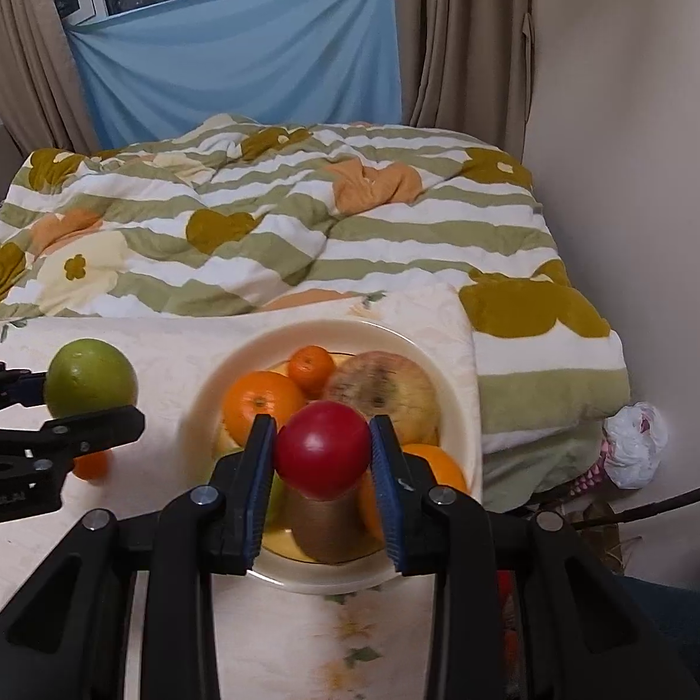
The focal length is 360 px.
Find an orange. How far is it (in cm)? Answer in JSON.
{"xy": [254, 394], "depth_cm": 22.9}
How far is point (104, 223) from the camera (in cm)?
81.9
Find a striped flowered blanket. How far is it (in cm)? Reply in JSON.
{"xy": [238, 215], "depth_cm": 73.4}
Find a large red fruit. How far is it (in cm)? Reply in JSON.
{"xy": [324, 448], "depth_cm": 10.3}
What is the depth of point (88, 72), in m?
1.011
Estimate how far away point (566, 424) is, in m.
0.382
